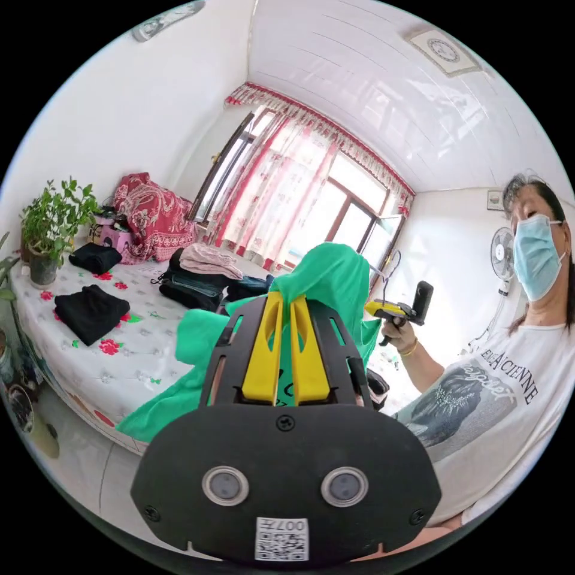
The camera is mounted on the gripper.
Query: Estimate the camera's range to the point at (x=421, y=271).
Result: roughly 6.3 feet
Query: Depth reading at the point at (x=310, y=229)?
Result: roughly 8.3 feet
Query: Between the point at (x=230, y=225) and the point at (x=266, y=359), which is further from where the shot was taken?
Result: the point at (x=230, y=225)
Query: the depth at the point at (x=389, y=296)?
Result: roughly 7.5 feet
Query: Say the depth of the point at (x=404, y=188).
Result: roughly 7.4 feet
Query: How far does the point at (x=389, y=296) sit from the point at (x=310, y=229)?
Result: roughly 5.3 feet
